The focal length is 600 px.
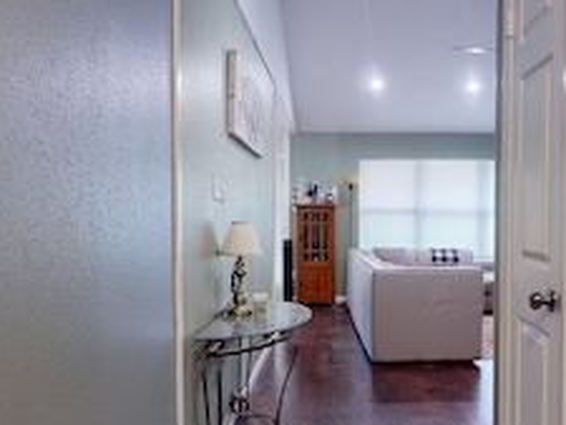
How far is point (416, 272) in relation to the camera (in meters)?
4.61

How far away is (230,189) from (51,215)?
211 centimetres

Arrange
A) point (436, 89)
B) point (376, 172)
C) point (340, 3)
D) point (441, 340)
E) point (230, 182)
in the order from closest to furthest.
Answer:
point (230, 182) → point (441, 340) → point (340, 3) → point (436, 89) → point (376, 172)

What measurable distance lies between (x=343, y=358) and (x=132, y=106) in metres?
3.55

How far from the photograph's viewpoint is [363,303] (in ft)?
17.0

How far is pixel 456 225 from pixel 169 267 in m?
7.02

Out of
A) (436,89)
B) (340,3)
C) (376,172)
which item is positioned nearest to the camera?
(340,3)

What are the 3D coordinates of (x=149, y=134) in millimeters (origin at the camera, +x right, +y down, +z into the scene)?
(-407, -244, 1988)

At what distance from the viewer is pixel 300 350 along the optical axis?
17.0ft

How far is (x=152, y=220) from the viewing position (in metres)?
2.01

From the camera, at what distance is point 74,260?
1.44 metres

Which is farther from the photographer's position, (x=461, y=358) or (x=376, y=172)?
(x=376, y=172)

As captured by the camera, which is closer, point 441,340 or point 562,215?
point 562,215

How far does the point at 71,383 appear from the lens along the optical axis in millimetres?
1413

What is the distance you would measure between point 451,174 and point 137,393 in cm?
737

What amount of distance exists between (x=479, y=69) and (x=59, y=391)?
6.55 m

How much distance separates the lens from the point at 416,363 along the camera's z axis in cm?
463

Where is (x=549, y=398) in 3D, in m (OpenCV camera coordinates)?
(0.75, 0.52, 1.57)

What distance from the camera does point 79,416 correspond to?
1442 millimetres

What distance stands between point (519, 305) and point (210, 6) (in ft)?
6.47

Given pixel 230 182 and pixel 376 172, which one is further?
pixel 376 172

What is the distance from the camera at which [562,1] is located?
150 centimetres

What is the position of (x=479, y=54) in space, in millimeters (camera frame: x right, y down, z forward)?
(2238, -1769, 6572)
